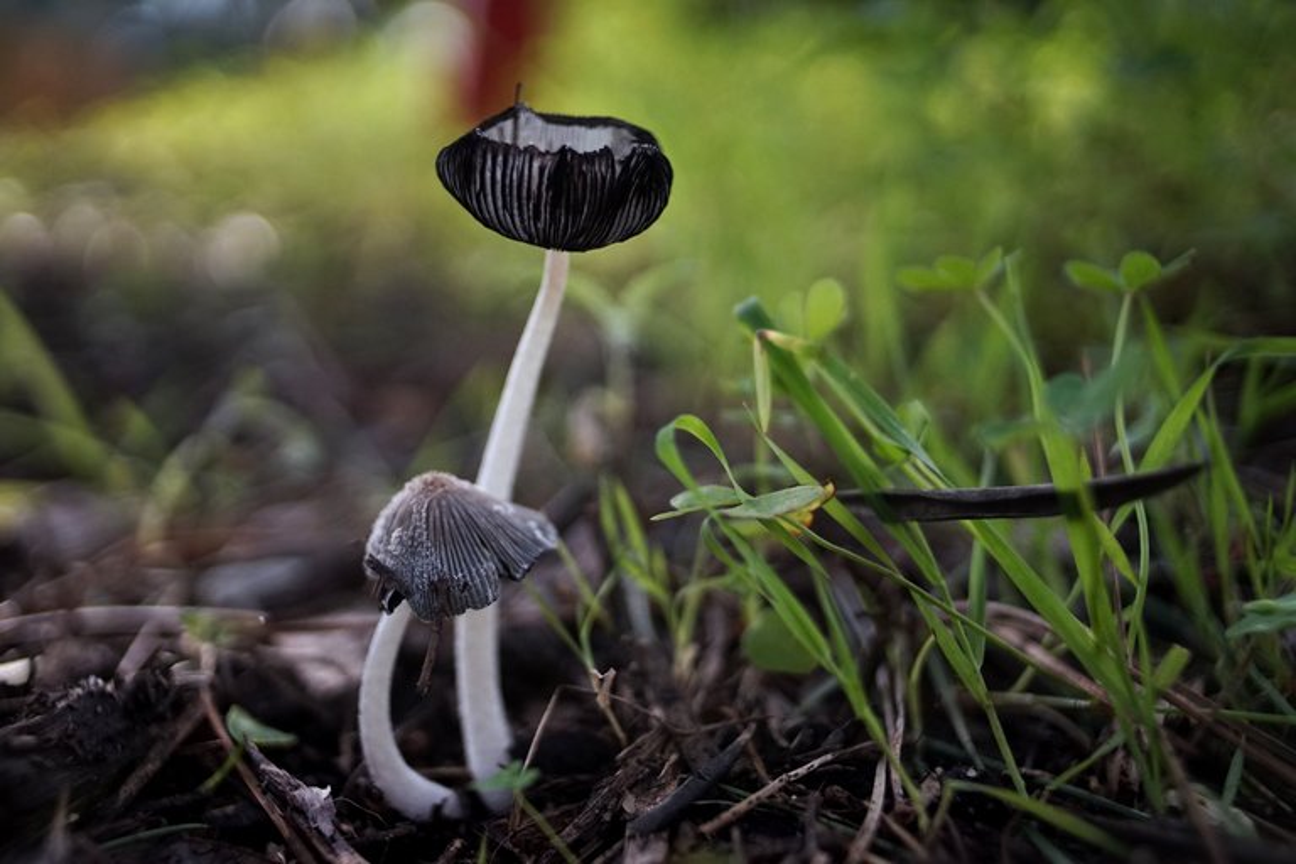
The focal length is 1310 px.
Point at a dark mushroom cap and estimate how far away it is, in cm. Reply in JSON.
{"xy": [559, 178], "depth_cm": 16.0}
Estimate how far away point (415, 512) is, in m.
0.169
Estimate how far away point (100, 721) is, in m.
0.176
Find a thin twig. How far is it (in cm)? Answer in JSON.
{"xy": [778, 787], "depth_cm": 16.7}
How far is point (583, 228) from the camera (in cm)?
16.6
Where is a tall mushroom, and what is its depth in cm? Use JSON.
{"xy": [557, 218], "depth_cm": 16.5}
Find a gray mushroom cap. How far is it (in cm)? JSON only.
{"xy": [451, 545], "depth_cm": 16.6}
